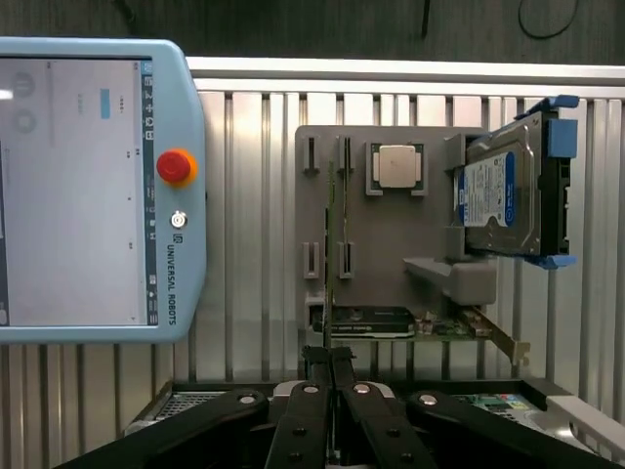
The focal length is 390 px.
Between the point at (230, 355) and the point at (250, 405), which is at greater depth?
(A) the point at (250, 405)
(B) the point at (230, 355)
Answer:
B
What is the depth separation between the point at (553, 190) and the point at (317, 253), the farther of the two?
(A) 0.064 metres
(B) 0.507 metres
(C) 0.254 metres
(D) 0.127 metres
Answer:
D
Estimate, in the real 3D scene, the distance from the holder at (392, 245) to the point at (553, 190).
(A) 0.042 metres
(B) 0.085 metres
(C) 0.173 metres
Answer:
C
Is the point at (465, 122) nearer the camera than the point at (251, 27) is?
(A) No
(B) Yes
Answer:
B
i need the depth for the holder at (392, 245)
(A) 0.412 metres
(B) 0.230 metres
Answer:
A
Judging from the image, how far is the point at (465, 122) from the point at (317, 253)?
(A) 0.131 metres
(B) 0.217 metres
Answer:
B
